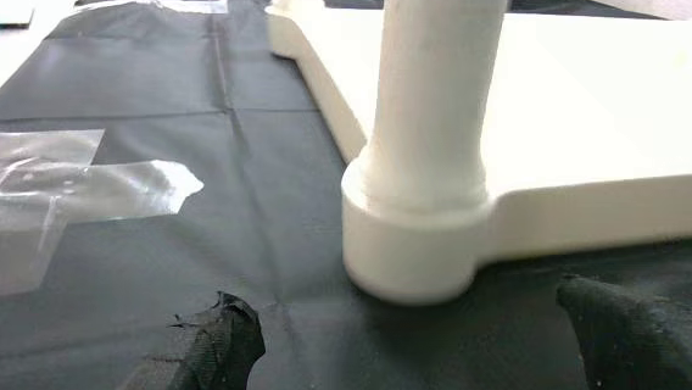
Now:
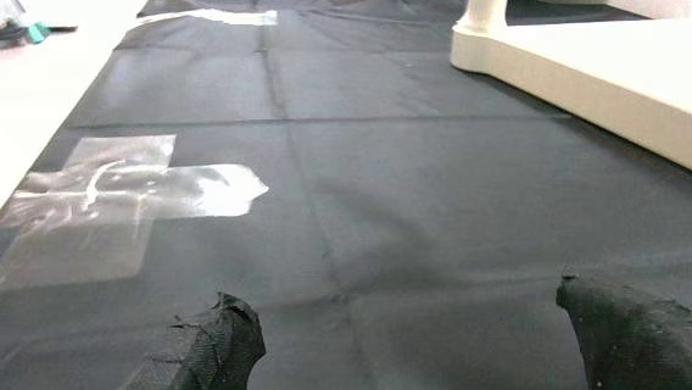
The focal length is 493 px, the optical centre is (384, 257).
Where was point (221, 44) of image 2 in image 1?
[165, 33]
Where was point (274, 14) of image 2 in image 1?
[226, 2]
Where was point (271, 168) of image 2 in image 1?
[207, 165]
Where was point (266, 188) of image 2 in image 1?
[200, 186]
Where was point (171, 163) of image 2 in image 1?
[94, 161]
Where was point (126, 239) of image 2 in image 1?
[29, 247]
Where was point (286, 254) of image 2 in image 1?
[218, 259]
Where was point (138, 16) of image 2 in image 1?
[76, 4]
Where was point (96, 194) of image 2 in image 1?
out of view
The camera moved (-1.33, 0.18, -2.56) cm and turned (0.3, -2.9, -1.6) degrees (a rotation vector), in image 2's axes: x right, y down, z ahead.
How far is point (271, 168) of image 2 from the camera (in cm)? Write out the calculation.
In image 1: (207, 165)
Lens distortion: small
With the camera's turn undone = (207, 165) rotated by (-0.3, 2.9, 1.6) degrees = (237, 165)
Disparity in x = 237 - 271 = -34 px
Pixels from centre = 237 - 384 = -147 px
Depth = (focal length · move right - pixels from centre · move ahead) / disparity = (493 · (-1.33) - (-147) · (-2.56)) / (-34) = (-655.69 - 376.32) / (-34) = -1032.01 / (-34) = 30.4 cm
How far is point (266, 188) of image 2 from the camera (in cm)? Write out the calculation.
In image 1: (200, 186)
Lens distortion: small
With the camera's turn undone = (200, 186) rotated by (-0.3, 2.9, 1.6) degrees = (230, 185)
Disparity in x = 230 - 266 = -36 px
Pixels from centre = 230 - 384 = -154 px
Depth = (focal length · move right - pixels from centre · move ahead) / disparity = (493 · (-1.33) - (-154) · (-2.56)) / (-36) = (-655.69 - 394.24) / (-36) = -1049.93 / (-36) = 29.2 cm
